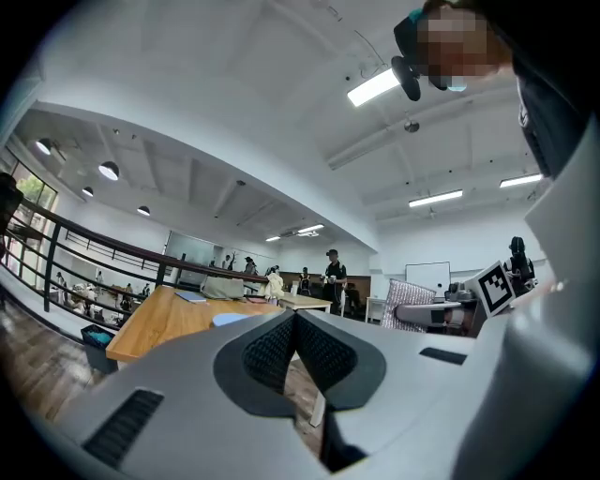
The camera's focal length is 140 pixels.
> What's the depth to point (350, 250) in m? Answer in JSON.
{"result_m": 5.02}
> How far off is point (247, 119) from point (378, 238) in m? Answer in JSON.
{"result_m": 4.56}
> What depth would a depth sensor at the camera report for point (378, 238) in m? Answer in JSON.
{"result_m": 4.21}
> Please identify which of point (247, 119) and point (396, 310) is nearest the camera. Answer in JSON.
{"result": "point (396, 310)"}
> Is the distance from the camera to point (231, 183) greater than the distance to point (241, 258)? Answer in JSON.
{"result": false}
